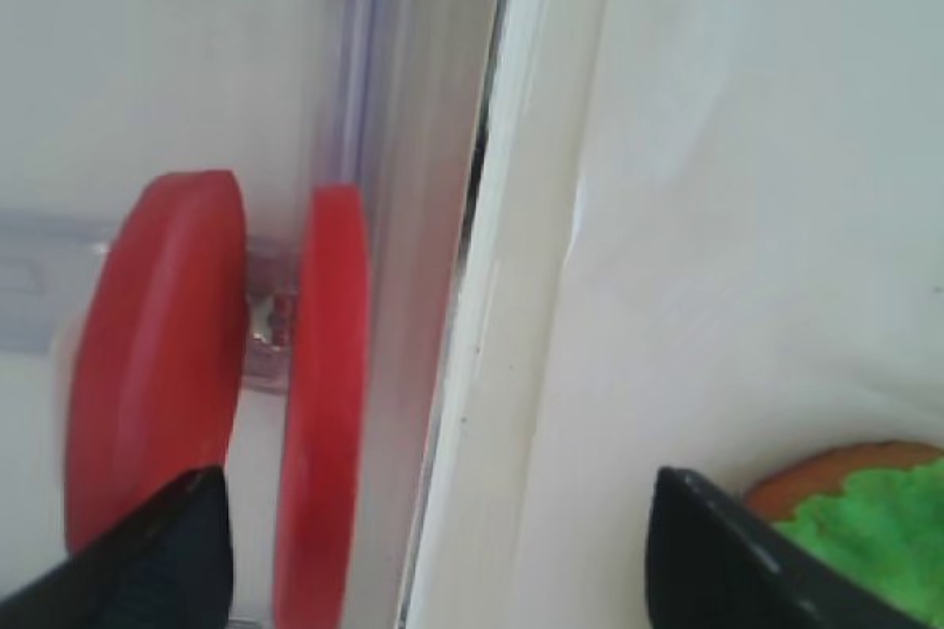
- the tomato slices at (226, 403) sideways correction (cm; use signs: + is right): -4.5
- forward gap from the jaw tips along the approach axis to the tomato slices at (226, 403) (cm): 4.7
